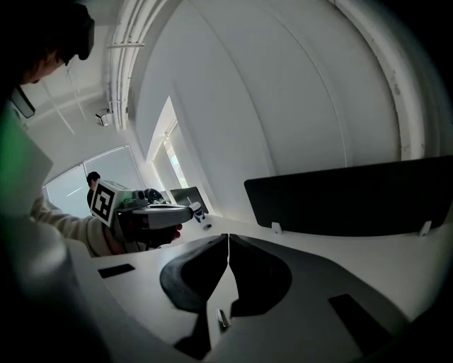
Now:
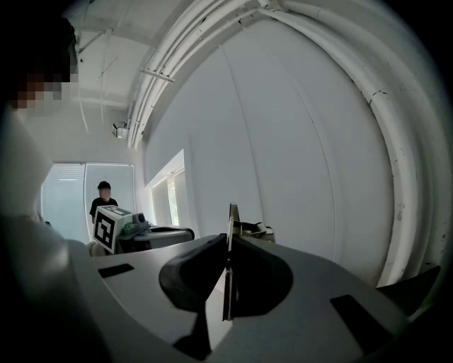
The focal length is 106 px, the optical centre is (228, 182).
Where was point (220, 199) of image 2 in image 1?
[214, 121]
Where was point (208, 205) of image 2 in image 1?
[205, 135]
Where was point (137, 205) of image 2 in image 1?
[144, 181]
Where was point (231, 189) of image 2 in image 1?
[222, 106]
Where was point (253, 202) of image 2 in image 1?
[245, 107]
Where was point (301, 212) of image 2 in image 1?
[294, 99]
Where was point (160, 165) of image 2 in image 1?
[152, 129]
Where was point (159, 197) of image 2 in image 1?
[161, 165]
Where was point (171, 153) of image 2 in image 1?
[160, 109]
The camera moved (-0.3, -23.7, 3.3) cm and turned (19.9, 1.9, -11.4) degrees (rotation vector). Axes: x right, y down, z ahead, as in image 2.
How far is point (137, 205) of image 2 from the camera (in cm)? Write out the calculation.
In image 1: (144, 181)
Lens distortion: too large to triangulate
Estimated depth ≈ 214.4 cm
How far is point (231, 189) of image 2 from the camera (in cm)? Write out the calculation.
In image 1: (222, 106)
Lens distortion: too large to triangulate
Estimated depth ≈ 54.1 cm
